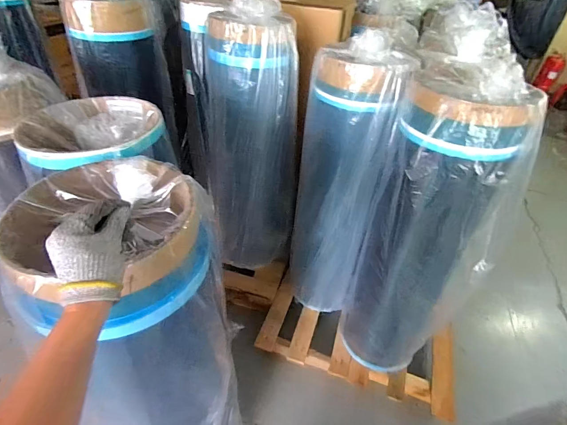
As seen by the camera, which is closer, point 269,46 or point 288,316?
point 269,46

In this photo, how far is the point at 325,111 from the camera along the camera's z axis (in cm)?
108.2

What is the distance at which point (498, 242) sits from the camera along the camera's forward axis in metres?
0.946

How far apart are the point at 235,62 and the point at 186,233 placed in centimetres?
80.0

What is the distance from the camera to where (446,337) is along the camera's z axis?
4.910 ft

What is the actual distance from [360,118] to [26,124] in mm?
862

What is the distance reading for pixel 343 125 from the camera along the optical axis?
41.44 inches

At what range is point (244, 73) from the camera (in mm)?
1138

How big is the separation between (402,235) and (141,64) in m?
1.271

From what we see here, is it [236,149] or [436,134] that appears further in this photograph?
[236,149]

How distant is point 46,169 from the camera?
0.676m

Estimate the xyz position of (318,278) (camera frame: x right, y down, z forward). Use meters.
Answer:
(0.156, 0.292, 1.475)

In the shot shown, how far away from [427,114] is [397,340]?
0.867 metres

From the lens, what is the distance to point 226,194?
58.82 inches

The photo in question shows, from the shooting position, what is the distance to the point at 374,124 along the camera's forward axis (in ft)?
3.350

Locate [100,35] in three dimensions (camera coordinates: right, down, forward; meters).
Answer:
(-0.687, -0.666, 1.244)

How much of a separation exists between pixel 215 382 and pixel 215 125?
932mm

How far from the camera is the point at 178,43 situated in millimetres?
1649

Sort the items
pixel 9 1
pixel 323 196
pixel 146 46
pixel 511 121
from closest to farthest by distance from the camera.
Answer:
pixel 511 121, pixel 323 196, pixel 146 46, pixel 9 1

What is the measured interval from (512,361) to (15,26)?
3105 mm

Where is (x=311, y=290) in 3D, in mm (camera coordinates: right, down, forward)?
(133, 367, 1550)

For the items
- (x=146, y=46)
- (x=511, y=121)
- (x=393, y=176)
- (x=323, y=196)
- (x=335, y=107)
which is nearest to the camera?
(x=511, y=121)

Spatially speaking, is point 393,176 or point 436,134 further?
point 393,176
